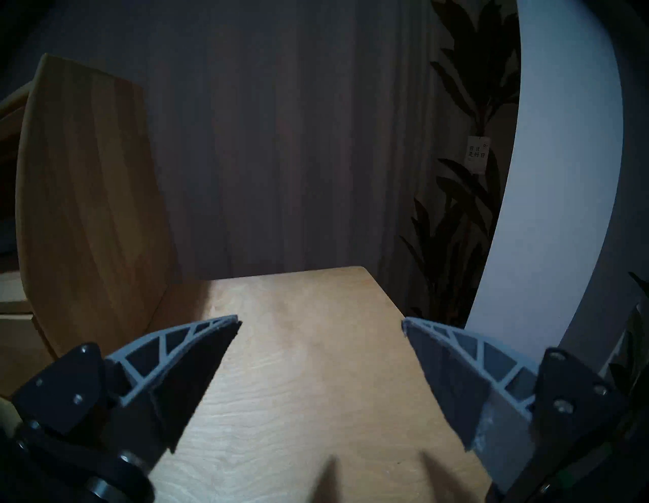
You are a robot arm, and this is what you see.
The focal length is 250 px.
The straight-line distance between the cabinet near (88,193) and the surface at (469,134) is 1.38 m.
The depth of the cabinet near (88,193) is 0.25 m.
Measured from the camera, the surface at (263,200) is 1.02 m away.
